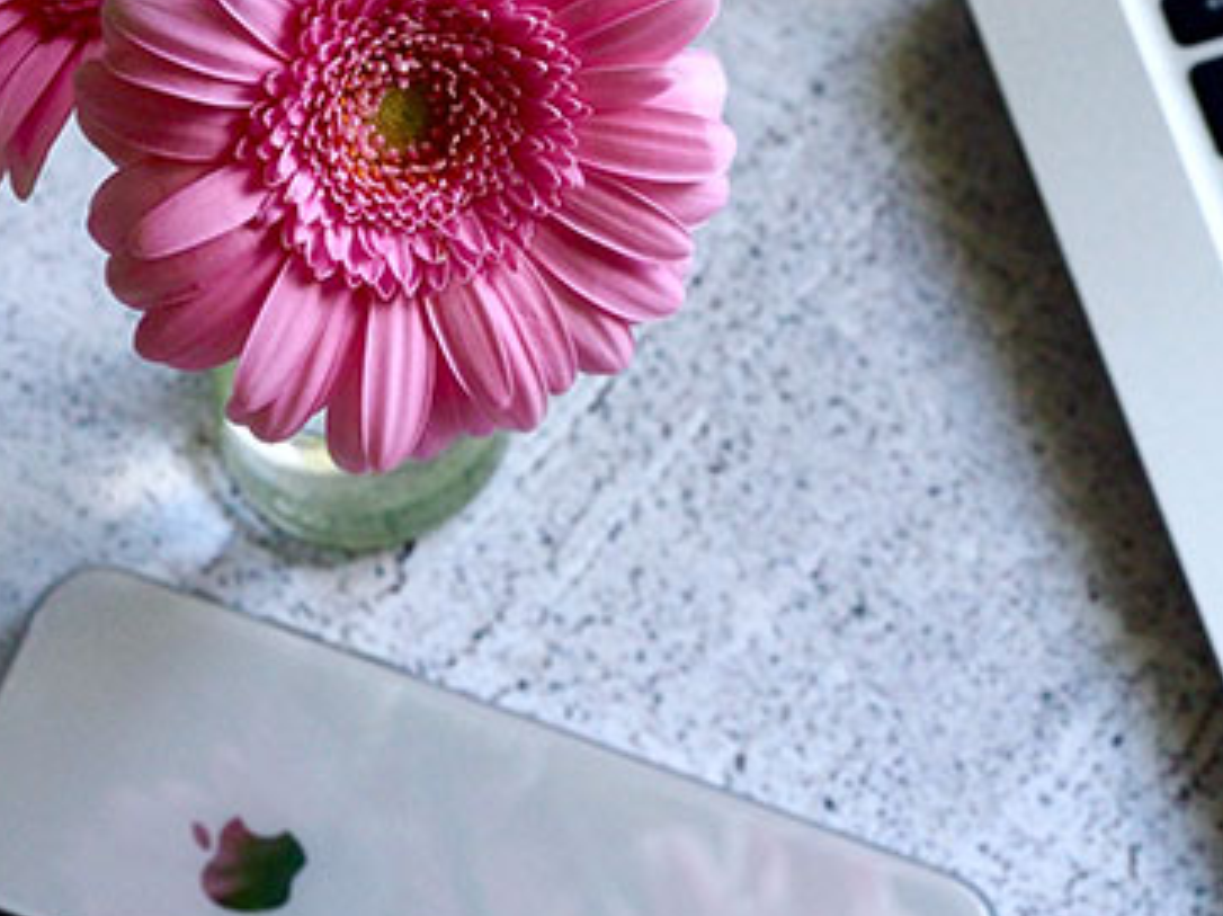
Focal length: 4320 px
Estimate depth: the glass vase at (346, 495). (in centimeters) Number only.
61
